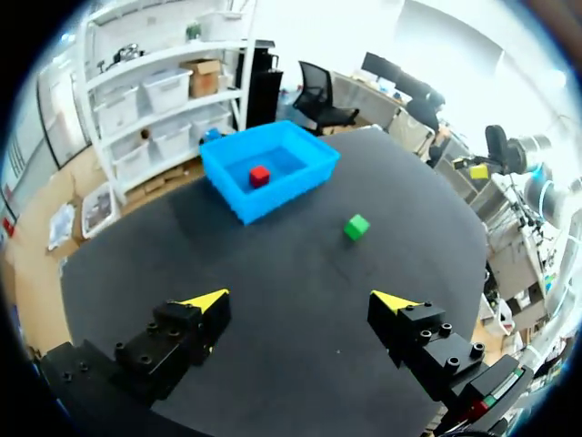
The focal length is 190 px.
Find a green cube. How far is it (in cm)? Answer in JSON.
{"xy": [358, 225], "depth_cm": 32.5}
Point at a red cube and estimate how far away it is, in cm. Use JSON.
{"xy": [259, 173], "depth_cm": 34.3}
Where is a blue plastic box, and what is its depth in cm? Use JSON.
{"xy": [300, 161], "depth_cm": 44.0}
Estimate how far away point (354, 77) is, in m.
1.972
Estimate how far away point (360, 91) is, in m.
2.474
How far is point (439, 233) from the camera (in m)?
0.419
